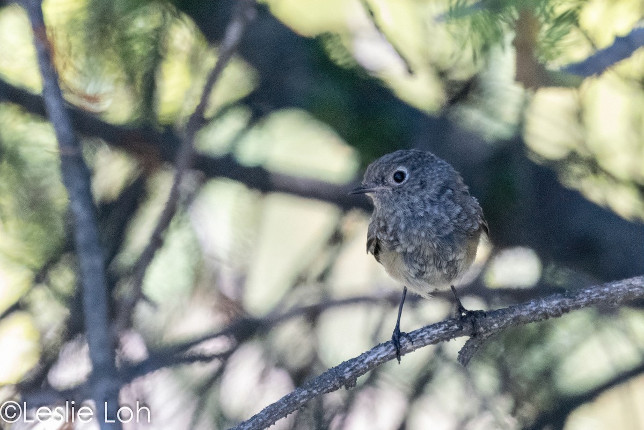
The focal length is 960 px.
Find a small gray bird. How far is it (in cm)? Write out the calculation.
Position in the image: (422, 223)
Edges: (399, 360), (404, 149)
Apparent size = sqrt((404 - 399)^2 + (360 - 149)^2) = 211 px
True size ≈ 7.5 cm
Depth = focal length * true size / apparent size = 960 * 7.5 / 211 = 34.1 cm
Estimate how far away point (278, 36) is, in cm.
36.0
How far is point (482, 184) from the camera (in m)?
0.366
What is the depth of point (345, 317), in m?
0.381
